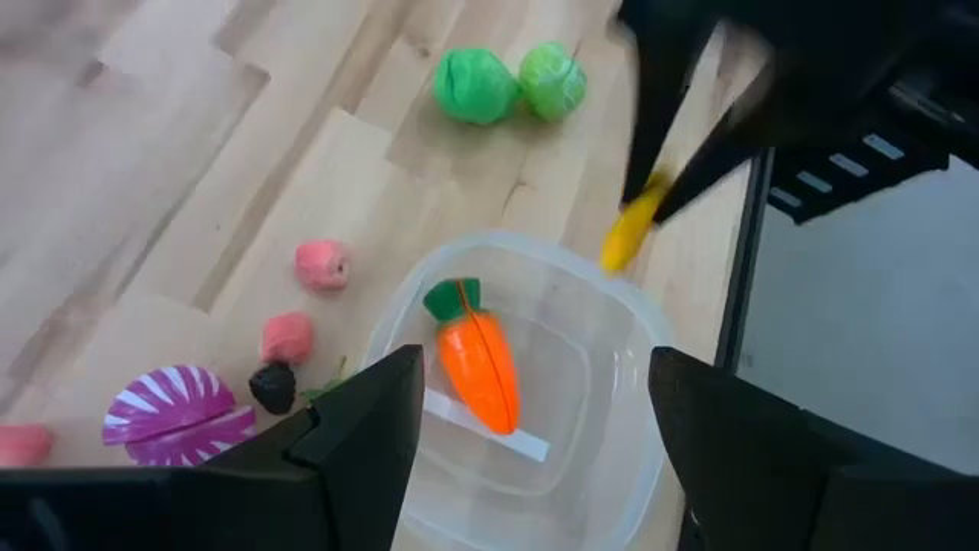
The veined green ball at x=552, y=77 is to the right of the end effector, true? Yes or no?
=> Yes.
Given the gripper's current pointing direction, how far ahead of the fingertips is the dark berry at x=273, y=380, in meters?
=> 0.13 m.
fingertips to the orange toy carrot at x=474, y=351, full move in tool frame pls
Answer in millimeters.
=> Left by 21 mm, down by 74 mm, forward by 145 mm.
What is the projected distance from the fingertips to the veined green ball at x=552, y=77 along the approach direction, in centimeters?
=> 27 cm.
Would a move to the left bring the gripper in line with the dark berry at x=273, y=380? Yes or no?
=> Yes.
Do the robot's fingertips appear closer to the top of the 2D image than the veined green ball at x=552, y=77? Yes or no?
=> No.
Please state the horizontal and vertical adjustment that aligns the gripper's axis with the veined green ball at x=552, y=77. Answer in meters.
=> Right by 0.03 m, up by 0.07 m.
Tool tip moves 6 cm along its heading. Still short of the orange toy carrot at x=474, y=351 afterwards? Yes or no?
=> Yes.
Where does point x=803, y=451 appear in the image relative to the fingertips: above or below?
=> Below.
